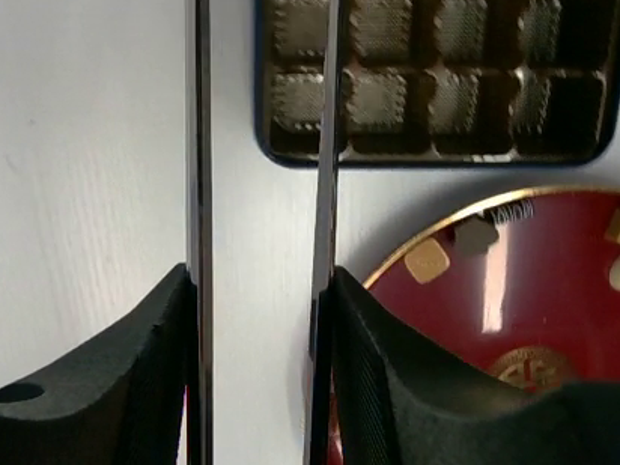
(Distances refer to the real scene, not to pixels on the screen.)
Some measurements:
Prompt: Pixel (x=200, y=33) from pixel (x=458, y=127), distance? No need to be exact.
Response: Estimated: 152 mm.

Prompt: What depth does the camera see pixel (x=24, y=271) at? No need to be exact.
Response: Approximately 362 mm.

Prompt: How far back from the lens is pixel (x=458, y=127)? No need to be exact.
Response: Its depth is about 319 mm.

Prompt: Figure out whether pixel (x=200, y=33) or pixel (x=519, y=370) is nearer the camera.
Response: Pixel (x=200, y=33) is nearer.

